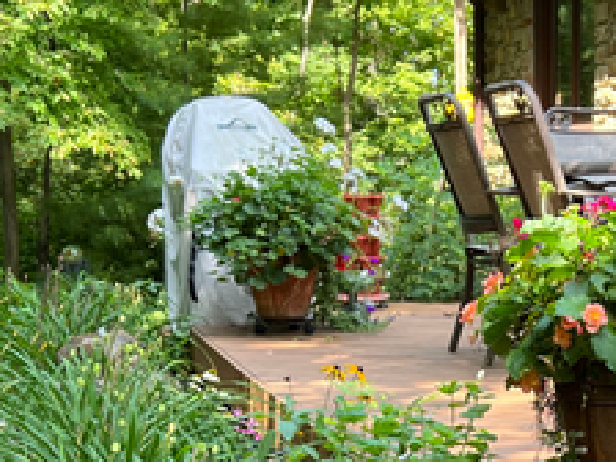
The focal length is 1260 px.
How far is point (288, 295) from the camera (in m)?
6.512
